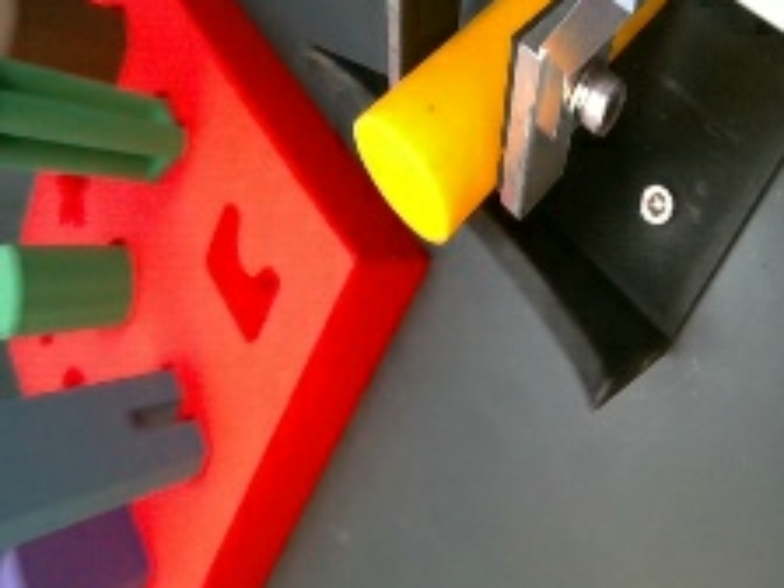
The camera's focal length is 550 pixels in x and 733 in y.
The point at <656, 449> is 0 mm above the work surface.
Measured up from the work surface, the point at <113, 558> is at 64 mm.
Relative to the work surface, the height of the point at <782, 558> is 0 mm.
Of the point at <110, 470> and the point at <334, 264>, the point at <334, 264> is lower.
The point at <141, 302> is 50 mm above the work surface.
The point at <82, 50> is 71 mm above the work surface.
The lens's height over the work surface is 197 mm.
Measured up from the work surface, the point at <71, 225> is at 49 mm.
